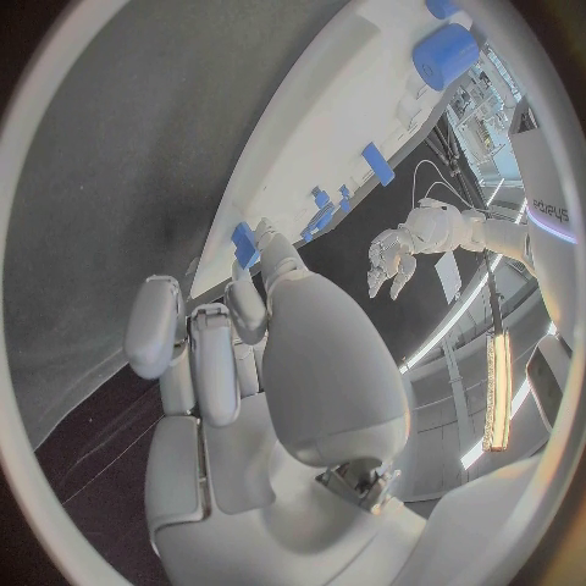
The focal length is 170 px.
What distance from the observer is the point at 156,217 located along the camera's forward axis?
0.065 meters

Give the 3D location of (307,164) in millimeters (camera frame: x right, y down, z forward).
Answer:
(12, -65, 93)

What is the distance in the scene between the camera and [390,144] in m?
0.190

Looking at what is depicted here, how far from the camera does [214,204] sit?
9.4 cm

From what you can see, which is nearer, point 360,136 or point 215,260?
point 360,136

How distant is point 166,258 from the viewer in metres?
0.094

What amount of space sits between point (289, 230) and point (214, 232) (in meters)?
0.148

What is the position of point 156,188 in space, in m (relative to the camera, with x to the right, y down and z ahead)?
(-0.058, -0.037, 0.053)

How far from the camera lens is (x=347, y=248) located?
1.016m

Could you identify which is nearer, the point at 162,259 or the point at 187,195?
the point at 187,195

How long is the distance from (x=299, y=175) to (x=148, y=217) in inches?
3.61

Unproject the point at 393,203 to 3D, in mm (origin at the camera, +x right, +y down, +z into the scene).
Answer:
(507, -342, 654)

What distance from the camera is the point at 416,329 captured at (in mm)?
983

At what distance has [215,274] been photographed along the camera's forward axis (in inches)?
6.65

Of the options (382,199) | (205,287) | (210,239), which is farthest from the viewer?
(382,199)

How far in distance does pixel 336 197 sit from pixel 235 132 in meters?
0.260

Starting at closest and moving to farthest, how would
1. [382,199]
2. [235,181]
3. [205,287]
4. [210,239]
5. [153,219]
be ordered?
[153,219] → [235,181] → [210,239] → [205,287] → [382,199]

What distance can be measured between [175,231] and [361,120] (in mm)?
135

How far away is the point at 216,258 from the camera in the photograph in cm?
14.1

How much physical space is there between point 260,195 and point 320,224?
0.222m

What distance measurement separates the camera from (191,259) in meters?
0.120

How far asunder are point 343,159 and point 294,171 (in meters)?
0.064

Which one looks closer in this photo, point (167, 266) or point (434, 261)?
point (167, 266)
